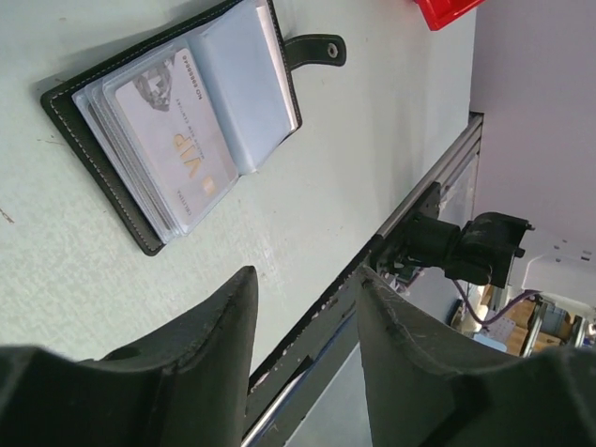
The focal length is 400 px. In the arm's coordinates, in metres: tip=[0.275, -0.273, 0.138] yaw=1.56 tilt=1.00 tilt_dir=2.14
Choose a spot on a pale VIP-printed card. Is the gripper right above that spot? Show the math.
Pale VIP-printed card: pixel (162, 99)
Going straight down, the gripper lands at: (126, 206)
Offset right in the picture ~ 0.024 m
Offset up in the picture ~ 0.054 m
Picture right, in the arm's axes = (cos(yaw), sin(yaw)) = (cos(1.56), sin(1.56)) = (0.011, 1.000)
Picture up, in the arm's axes = (-sin(yaw), cos(yaw)) = (-1.000, 0.011)
Move = offset right * picture right + offset up * picture up = 0.024 * (0.011, 1.000) + 0.054 * (-1.000, 0.011) = (-0.054, 0.025) m
New position = tip + move = (0.275, -0.273) + (-0.054, 0.025) = (0.221, -0.248) m
Length of the move = sqrt((-0.054)**2 + 0.025**2) = 0.060 m
Lined up (within 0.02 m)? 0.060 >= 0.02, so no
